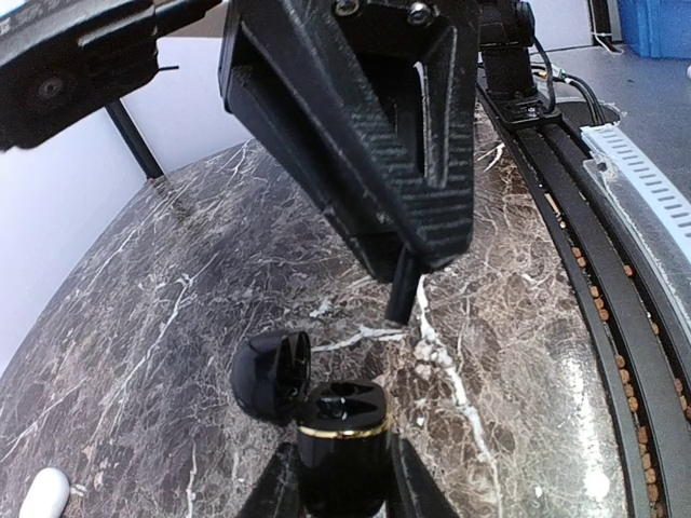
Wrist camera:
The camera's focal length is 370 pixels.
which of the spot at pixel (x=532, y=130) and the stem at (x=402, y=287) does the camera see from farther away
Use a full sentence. As for the spot at pixel (x=532, y=130) and the stem at (x=402, y=287), the farther away is the spot at pixel (x=532, y=130).
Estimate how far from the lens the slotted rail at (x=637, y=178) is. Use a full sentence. The photo places the slotted rail at (x=637, y=178) at a depth of 9.1 in.
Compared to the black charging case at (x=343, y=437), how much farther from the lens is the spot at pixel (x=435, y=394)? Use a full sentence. The extra depth of the spot at pixel (x=435, y=394) over the black charging case at (x=343, y=437) is 4.5 in.
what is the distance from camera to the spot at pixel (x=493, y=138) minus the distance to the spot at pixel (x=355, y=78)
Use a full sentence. Subtracting the depth of the spot at pixel (x=355, y=78) from that of the spot at pixel (x=493, y=138) gives 11.2 in.
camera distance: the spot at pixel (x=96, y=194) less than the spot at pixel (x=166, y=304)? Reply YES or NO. NO
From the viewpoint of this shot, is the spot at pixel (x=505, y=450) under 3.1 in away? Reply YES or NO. NO
